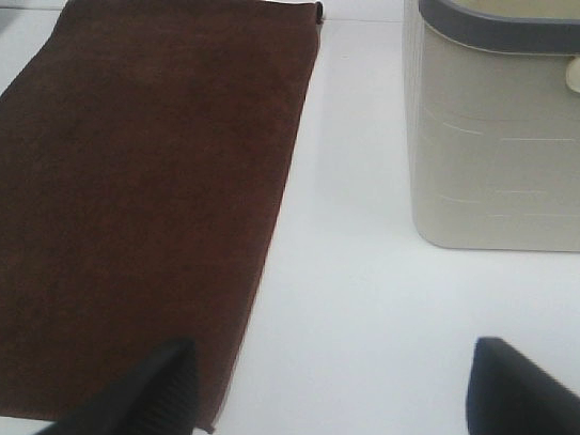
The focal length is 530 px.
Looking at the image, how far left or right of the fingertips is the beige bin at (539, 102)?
Right: 12.5 cm.

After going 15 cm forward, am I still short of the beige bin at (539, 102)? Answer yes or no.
Yes.

